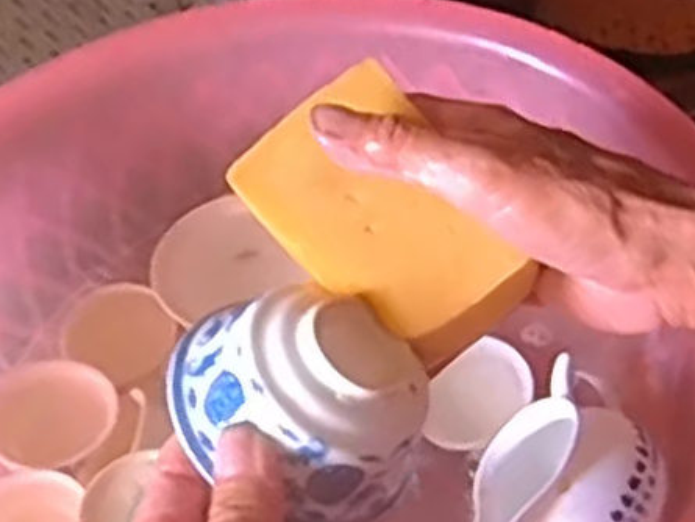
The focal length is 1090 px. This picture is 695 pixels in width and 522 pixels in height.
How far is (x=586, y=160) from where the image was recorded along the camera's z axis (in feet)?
1.109

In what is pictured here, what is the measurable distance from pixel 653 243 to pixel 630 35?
677 mm

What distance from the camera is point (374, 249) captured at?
0.364 m

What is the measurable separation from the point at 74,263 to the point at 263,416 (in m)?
0.270

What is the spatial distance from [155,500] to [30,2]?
1.723 ft

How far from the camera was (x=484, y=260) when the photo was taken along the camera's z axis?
357 millimetres

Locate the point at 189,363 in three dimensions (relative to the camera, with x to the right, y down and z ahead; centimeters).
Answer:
(-5.0, 3.4, 36.0)

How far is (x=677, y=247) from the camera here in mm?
331

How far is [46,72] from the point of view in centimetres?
54.4

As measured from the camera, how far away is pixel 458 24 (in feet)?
1.759

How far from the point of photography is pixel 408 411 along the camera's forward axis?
13.89 inches

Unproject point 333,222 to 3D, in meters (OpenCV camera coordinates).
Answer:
(-0.004, -0.012, 0.368)

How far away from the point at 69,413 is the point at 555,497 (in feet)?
0.777

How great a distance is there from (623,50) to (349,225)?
66.3cm

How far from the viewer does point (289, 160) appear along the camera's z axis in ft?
1.231

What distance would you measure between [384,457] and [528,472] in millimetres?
138

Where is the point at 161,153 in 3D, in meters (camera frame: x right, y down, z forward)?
(-0.093, -0.054, 0.585)

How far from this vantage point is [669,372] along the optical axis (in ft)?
1.599
